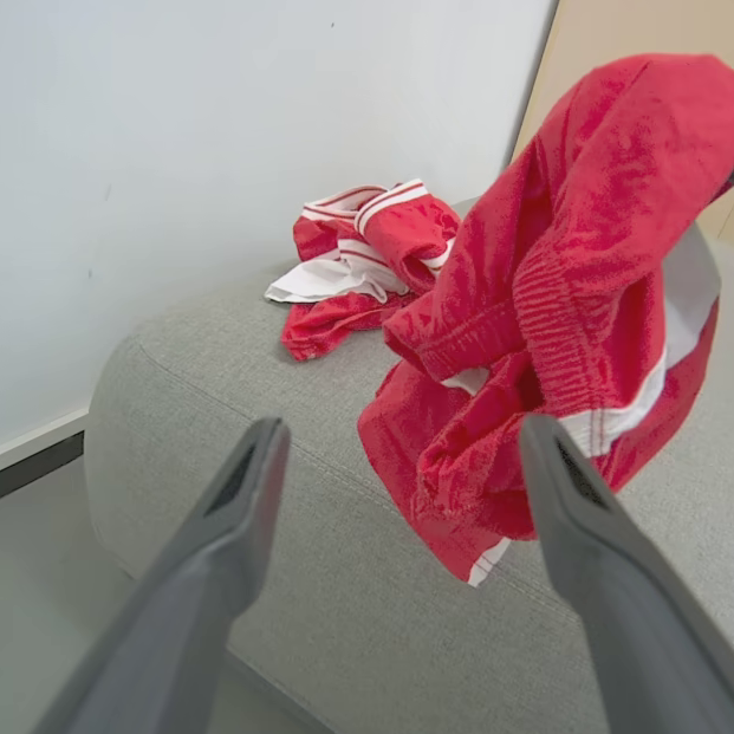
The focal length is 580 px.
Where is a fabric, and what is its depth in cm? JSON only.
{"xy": [562, 324], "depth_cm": 17.3}
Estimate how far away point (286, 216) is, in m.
0.952
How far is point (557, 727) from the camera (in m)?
0.345
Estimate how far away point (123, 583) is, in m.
0.647
